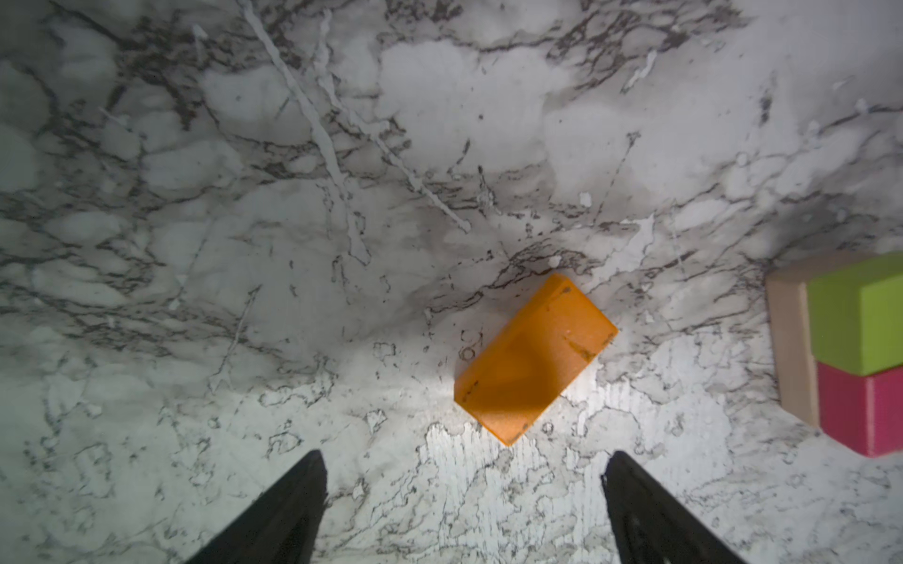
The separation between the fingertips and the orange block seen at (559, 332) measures 0.053 metres.
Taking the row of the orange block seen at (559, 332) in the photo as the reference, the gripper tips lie below it.
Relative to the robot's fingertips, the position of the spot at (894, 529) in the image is lower.
